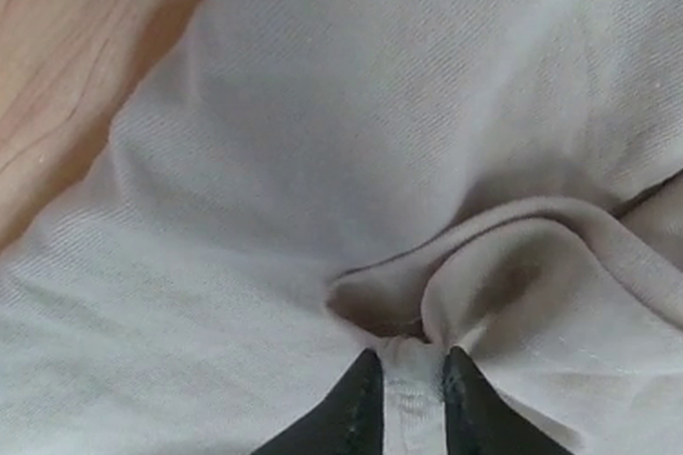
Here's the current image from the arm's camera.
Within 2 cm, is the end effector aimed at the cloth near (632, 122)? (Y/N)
N

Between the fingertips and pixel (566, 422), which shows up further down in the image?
pixel (566, 422)

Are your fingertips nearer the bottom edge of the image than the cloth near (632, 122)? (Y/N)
Y

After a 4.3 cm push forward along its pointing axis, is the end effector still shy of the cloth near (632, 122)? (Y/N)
N

